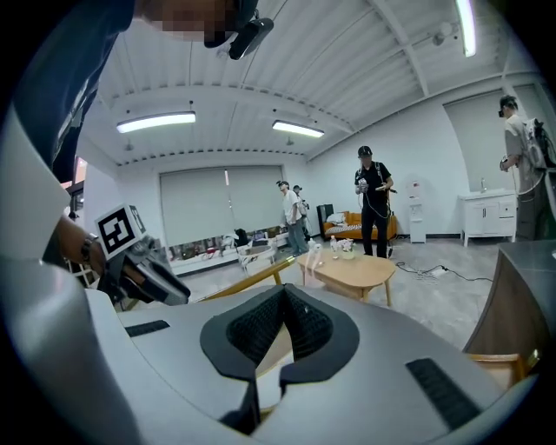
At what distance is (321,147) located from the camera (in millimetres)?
3569

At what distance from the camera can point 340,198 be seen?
3.577 meters

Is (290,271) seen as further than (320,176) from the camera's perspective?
No

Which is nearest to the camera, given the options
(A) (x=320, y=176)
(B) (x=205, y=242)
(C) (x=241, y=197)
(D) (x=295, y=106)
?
(D) (x=295, y=106)

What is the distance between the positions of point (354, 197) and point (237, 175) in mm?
3209

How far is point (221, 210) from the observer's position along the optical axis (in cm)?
324.8

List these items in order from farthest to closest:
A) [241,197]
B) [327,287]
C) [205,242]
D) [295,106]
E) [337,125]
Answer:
1. [241,197]
2. [205,242]
3. [337,125]
4. [295,106]
5. [327,287]

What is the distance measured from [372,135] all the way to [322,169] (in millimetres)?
1760

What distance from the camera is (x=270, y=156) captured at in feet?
12.129

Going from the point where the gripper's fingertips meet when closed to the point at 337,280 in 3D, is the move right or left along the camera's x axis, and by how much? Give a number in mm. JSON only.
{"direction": "right", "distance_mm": 384}

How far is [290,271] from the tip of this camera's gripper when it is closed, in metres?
2.241

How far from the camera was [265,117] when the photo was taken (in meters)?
2.121

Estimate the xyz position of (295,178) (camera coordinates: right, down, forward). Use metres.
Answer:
(0.358, -1.385, 4.105)

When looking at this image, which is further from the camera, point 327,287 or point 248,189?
point 248,189

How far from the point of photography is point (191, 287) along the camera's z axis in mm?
2119

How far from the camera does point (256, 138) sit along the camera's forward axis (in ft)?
9.231

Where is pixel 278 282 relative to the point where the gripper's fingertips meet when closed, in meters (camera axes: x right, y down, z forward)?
(-0.015, 0.156, 0.324)

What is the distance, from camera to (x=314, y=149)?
3836 mm

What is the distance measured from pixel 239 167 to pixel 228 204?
1107 mm

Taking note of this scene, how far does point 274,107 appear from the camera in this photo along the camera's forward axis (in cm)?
172.6

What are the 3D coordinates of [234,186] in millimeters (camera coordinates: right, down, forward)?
(-1380, -962, 3398)

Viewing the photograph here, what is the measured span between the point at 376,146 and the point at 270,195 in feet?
10.021

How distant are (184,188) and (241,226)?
179.0 cm

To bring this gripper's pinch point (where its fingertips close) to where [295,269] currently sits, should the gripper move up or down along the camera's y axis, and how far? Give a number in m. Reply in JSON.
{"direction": "down", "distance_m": 0.789}

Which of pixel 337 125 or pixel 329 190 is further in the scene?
pixel 329 190

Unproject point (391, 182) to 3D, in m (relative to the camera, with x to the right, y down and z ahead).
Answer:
(1.398, -0.519, 1.411)

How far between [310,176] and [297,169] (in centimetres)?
54.5
